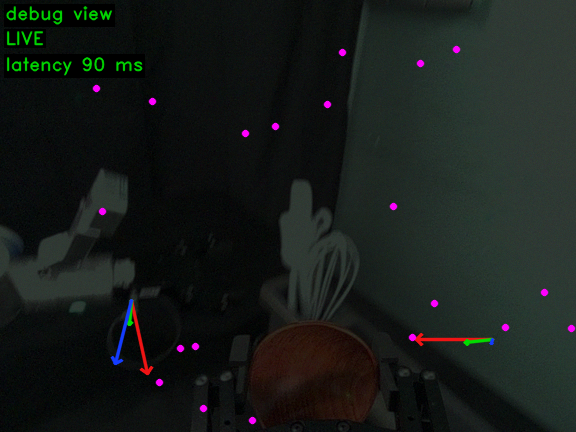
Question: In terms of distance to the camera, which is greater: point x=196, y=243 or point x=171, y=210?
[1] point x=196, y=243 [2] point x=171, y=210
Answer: 2

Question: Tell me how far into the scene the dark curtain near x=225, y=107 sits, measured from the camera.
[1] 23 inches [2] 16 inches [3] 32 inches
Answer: 3

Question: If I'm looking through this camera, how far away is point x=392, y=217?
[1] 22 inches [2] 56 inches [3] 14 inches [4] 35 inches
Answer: 4

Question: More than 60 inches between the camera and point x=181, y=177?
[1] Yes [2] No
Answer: 2

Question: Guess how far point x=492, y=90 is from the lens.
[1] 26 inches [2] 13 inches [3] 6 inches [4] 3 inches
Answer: 1

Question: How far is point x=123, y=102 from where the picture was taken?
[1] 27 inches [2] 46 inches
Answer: 1

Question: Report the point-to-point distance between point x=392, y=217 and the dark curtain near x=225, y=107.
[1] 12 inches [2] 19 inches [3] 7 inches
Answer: 2

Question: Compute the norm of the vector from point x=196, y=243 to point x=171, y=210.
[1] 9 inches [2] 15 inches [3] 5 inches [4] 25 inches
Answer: 2

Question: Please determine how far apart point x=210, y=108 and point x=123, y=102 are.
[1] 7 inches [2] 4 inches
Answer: 1

